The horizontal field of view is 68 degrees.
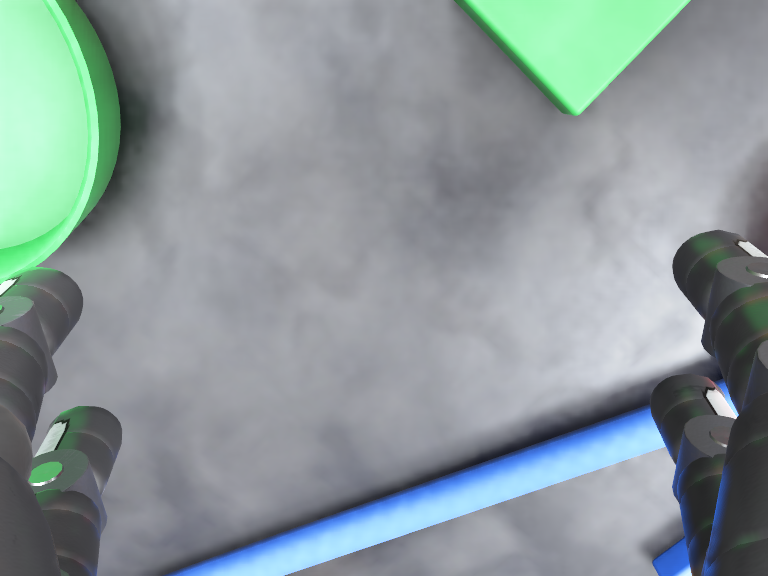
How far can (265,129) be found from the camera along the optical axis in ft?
0.606

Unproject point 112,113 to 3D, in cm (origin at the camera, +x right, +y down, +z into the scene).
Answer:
(-8.2, -5.2, 17.1)

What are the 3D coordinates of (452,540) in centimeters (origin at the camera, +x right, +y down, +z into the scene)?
(2.9, 10.8, 24.5)

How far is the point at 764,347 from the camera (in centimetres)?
7.7

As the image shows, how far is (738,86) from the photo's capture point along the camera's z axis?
0.596ft

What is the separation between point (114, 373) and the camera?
21.5 centimetres

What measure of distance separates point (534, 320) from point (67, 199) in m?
0.164

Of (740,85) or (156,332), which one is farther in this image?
(156,332)

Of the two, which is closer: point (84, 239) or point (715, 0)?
point (715, 0)

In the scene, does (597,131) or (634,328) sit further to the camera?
(634,328)

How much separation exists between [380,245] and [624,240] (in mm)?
85

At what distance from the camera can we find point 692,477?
0.111 meters

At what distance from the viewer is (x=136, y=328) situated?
0.684 feet

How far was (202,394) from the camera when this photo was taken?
218mm

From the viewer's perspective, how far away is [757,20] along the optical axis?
0.574ft

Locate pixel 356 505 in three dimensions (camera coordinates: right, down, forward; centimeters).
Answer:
(-1.1, 9.1, 23.8)

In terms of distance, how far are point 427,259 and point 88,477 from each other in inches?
4.83

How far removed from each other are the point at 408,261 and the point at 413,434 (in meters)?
0.072

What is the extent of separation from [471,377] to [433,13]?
0.127 metres

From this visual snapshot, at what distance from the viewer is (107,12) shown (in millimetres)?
172

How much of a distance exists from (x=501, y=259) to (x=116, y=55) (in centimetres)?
14.1
